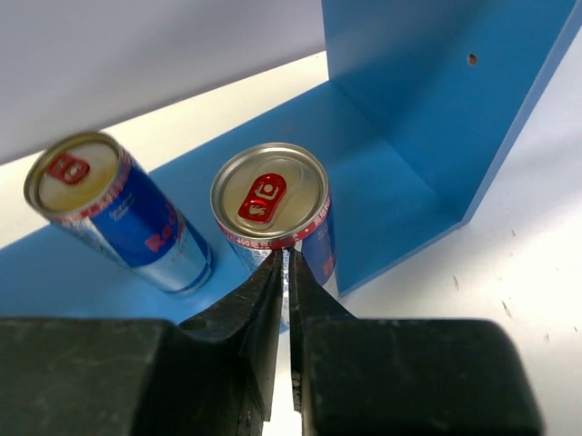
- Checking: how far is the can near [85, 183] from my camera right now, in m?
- ~0.175 metres.
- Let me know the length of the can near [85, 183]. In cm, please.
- ~13.8 centimetres.
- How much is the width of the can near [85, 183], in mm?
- ~49 millimetres.
